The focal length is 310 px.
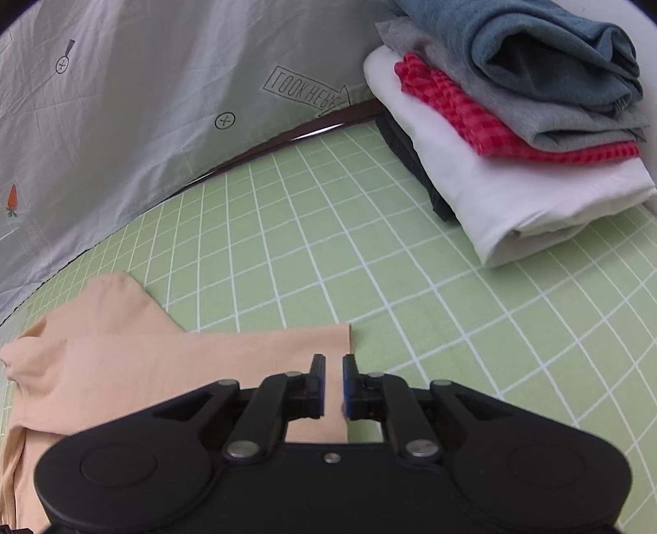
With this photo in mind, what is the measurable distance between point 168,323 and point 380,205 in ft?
0.748

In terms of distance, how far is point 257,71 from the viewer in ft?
0.998

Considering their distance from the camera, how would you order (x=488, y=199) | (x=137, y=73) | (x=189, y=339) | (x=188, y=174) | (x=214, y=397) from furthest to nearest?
(x=188, y=174), (x=137, y=73), (x=189, y=339), (x=488, y=199), (x=214, y=397)

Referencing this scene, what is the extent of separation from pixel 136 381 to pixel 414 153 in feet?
1.103

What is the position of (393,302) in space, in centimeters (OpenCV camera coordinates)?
(4.1, 1.1, 21.4)

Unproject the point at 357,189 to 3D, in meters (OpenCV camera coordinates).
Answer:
(0.023, -0.103, 0.310)

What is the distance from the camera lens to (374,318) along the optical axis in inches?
8.23

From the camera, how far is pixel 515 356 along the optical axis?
0.167 metres

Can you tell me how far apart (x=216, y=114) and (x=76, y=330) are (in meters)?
0.335

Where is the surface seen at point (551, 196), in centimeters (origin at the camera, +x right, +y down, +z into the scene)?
(13.9, -5.8, 15.6)

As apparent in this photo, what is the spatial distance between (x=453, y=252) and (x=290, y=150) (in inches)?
11.71

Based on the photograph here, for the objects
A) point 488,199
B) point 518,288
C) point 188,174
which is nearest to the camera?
point 488,199

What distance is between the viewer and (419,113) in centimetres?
22.8

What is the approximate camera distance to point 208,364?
213 mm

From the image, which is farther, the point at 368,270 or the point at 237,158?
the point at 237,158

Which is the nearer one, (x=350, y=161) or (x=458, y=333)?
(x=458, y=333)

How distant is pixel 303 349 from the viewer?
0.675 feet

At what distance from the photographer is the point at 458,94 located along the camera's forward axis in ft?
0.598

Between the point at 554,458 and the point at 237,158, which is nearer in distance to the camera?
the point at 554,458

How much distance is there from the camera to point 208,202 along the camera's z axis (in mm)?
372

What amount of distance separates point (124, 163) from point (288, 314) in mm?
378

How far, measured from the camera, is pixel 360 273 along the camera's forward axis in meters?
0.237

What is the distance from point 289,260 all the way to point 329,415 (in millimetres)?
140
